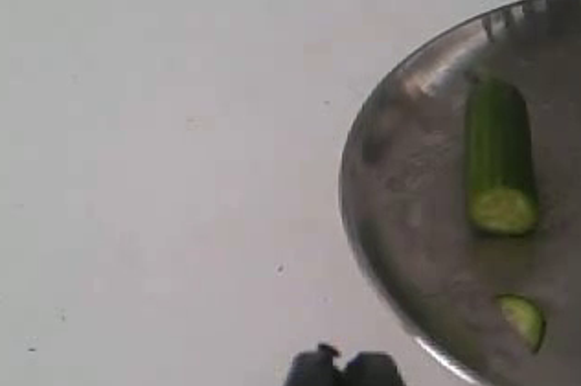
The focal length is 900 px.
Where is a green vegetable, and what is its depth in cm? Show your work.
Location: (502, 195)
Edge pixels: (465, 159), (531, 153)
Span in the image = sqrt((531 - 465)**2 + (159 - 153)**2) = 66 px
Actual span ~ 2.5 cm
Distance from the camera = focal length * actual span / span in the image = 900 * 2.5 / 66 = 34.1 cm
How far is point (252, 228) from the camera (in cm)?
35.5
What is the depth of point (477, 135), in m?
0.353
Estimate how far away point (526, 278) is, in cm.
31.5
